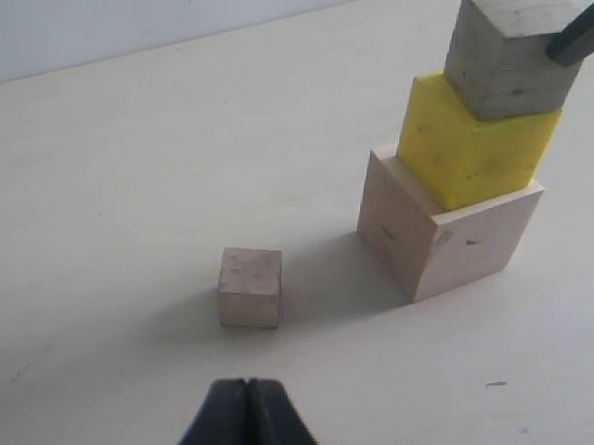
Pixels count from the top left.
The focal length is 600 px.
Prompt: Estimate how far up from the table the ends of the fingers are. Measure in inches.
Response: I'd estimate 9.1 inches.

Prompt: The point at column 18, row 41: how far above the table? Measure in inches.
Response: Its height is 1.5 inches.

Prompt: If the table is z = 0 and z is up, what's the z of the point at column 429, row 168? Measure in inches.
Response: It's 3.8 inches up.

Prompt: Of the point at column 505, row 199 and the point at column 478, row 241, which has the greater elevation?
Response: The point at column 505, row 199 is higher.

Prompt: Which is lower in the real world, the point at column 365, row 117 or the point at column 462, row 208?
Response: It's the point at column 365, row 117.

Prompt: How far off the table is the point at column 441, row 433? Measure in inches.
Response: It's 0.0 inches up.

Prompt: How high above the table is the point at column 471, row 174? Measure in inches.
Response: It's 4.2 inches up.

